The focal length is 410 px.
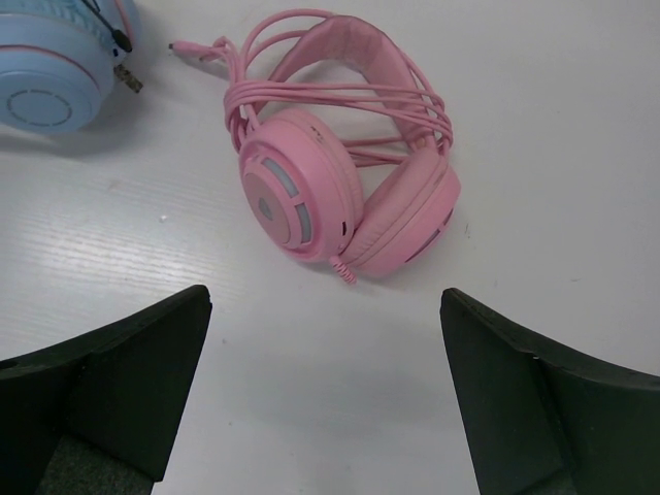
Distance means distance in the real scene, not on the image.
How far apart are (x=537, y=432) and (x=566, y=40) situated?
48.1 centimetres

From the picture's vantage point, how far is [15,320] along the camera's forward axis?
289mm

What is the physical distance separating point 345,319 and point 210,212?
14.0 centimetres

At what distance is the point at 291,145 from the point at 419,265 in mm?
171

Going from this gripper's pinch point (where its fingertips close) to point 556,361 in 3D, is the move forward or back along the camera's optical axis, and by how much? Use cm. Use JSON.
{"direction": "back", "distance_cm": 6.9}

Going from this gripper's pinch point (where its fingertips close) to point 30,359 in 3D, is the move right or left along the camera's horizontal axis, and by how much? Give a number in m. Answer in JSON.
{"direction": "left", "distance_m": 0.057}

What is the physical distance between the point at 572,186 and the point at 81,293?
0.450 meters

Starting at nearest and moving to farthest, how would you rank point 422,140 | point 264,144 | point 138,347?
point 138,347 → point 264,144 → point 422,140

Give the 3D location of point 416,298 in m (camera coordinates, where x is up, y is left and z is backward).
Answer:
(-0.047, -0.067, -0.352)

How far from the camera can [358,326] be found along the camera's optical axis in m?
0.338

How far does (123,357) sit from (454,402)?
315 mm

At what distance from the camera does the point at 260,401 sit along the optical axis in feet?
1.031

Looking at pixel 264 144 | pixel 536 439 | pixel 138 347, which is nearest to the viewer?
pixel 536 439

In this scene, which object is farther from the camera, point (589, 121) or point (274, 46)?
point (589, 121)

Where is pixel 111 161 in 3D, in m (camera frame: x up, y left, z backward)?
(0.066, 0.180, -0.317)

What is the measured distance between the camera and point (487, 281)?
36.9cm

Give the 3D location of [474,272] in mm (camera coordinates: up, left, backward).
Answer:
(-26, -123, -367)

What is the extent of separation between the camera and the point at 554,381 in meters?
0.071

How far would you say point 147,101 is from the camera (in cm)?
33.0

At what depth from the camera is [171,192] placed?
1.060 ft

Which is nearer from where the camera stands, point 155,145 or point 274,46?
point 155,145

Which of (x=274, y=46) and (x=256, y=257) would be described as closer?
(x=256, y=257)

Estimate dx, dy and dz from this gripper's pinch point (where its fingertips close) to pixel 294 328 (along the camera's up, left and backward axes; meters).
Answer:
(-0.049, 0.030, -0.178)

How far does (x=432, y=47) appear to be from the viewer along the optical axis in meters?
0.393

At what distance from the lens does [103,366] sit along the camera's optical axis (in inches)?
3.28

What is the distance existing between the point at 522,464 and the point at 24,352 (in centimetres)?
33.5

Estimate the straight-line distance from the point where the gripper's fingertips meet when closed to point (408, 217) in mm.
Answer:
120
